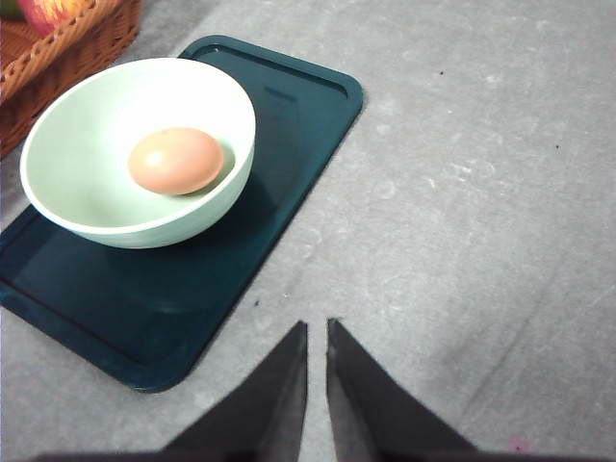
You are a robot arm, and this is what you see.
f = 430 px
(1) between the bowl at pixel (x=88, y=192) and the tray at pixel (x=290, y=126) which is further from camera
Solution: The tray is the farther one.
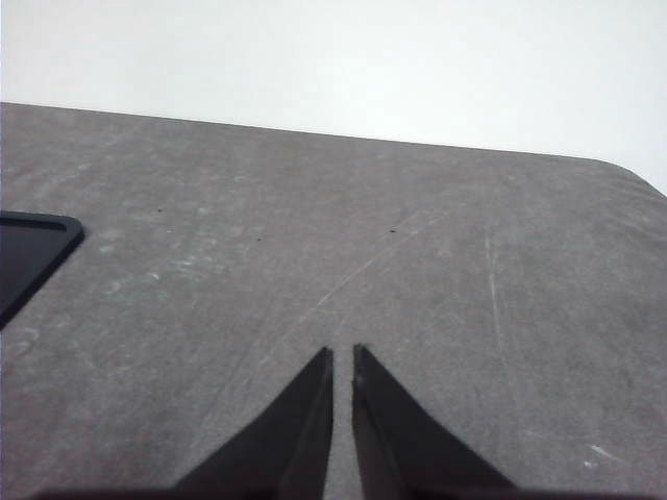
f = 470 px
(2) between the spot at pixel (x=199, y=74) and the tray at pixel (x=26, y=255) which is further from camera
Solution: The spot at pixel (x=199, y=74) is the farther one.
